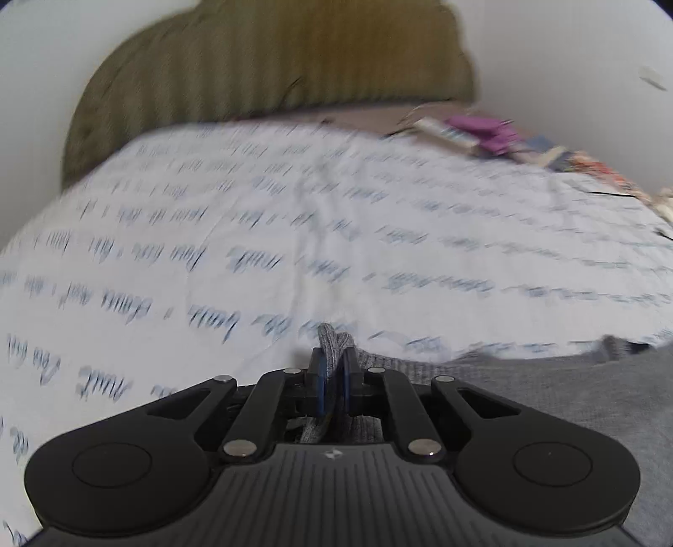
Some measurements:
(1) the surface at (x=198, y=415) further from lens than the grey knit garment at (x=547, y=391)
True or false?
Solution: False.
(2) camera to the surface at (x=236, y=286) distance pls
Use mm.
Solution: 230 millimetres.
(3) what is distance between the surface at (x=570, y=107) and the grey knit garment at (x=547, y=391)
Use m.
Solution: 1.959 metres.
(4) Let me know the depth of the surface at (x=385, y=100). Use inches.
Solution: 43.0 inches.
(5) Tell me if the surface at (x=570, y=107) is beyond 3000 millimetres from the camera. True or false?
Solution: False.
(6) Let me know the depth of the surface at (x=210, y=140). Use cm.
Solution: 44.9 centimetres.
